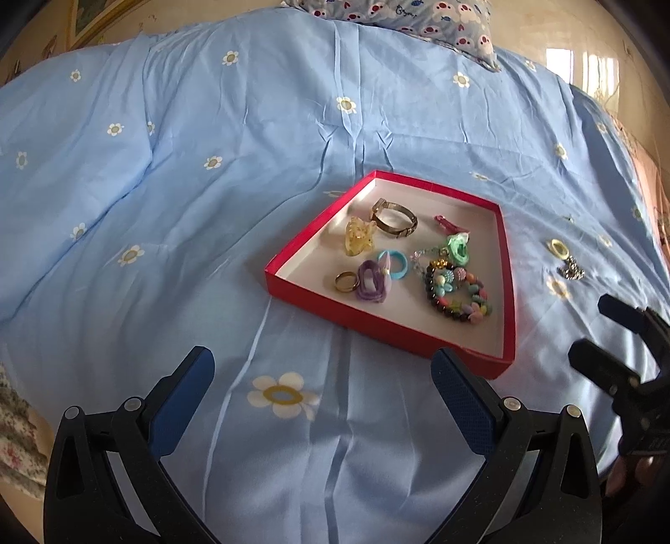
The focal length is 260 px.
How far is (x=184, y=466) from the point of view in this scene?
10.8 cm

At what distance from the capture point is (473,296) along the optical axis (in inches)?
8.13

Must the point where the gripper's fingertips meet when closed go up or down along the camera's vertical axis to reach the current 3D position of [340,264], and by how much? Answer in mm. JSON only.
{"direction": "up", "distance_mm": 45}

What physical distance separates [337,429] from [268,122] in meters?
0.584

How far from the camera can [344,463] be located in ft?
0.385

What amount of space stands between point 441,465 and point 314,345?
0.127 meters

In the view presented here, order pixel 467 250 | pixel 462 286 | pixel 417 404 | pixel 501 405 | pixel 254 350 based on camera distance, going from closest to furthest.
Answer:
pixel 501 405 < pixel 417 404 < pixel 254 350 < pixel 462 286 < pixel 467 250

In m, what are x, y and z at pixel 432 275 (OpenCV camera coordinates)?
(0.103, 0.000, 0.229)

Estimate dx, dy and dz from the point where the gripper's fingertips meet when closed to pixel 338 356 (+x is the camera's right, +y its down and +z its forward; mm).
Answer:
(11, 25, 53)

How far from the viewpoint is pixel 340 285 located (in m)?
0.233

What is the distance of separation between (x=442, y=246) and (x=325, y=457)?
0.777 feet

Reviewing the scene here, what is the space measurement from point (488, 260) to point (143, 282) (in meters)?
0.415

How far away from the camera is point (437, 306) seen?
8.32 inches

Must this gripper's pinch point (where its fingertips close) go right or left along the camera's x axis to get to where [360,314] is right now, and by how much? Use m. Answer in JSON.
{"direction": "right", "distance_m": 0.026}

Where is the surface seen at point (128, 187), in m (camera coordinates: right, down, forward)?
(-0.489, -0.221, 0.485)

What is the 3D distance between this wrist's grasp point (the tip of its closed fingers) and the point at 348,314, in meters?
0.060

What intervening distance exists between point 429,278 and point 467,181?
1.007 ft

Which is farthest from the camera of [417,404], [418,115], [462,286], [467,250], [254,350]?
[418,115]

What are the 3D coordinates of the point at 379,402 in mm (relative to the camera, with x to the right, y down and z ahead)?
(37, 84, 154)

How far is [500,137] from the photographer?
0.450 m

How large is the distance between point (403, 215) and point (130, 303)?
363mm

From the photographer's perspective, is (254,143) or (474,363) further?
(254,143)

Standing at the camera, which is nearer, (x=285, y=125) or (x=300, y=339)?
(x=300, y=339)

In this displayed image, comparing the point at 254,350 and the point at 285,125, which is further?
the point at 285,125

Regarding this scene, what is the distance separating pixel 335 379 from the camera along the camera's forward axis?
0.169 m

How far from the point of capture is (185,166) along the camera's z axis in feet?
1.706

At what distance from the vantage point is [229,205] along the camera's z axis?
38.0 cm
